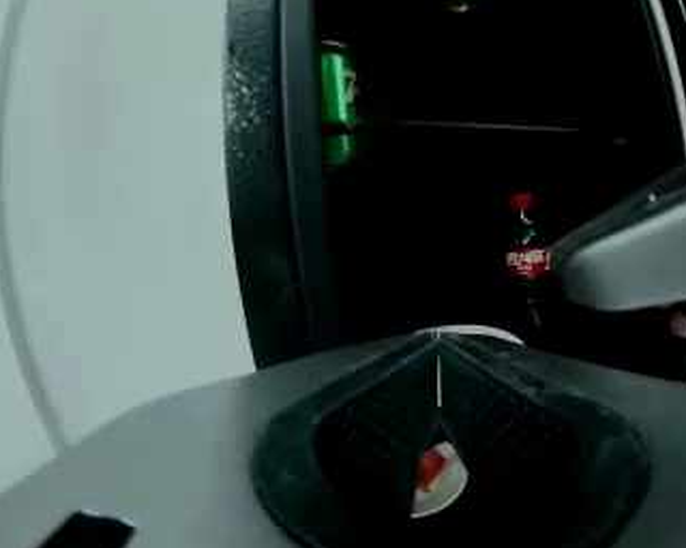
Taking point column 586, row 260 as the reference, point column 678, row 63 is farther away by 6.9cm.
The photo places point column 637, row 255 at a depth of 6.4cm.
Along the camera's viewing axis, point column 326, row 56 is 25.1cm out.
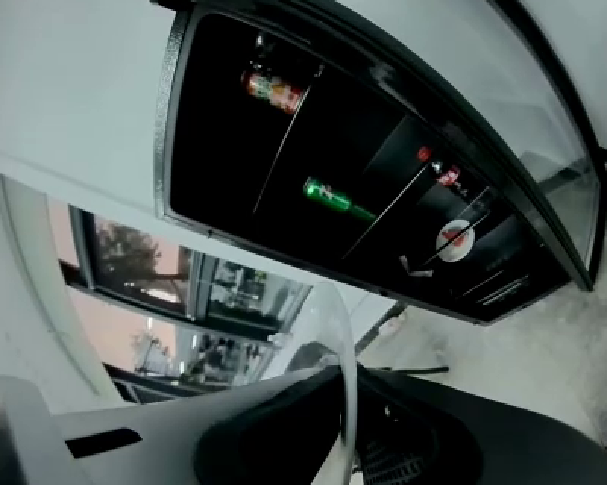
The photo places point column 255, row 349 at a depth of 192.6cm.
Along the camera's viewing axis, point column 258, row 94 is 37.0cm out.
